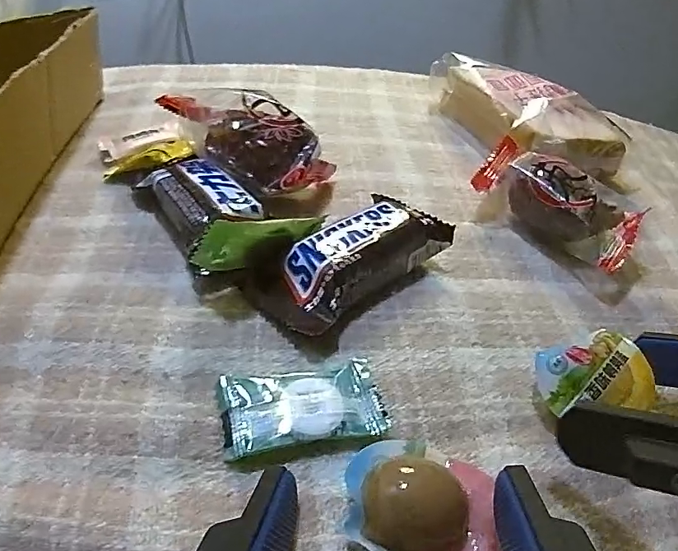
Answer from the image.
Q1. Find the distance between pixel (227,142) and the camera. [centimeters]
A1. About 20.8 centimeters.

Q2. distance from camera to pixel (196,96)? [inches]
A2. That's 12.0 inches.

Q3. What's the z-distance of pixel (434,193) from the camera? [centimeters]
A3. Depth: 24.5 centimeters.

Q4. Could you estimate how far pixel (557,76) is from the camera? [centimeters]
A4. That's 77.0 centimeters.

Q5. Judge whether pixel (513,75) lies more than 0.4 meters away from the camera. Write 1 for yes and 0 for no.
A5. 0

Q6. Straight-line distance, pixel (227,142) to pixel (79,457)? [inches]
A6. My estimate is 5.4 inches.

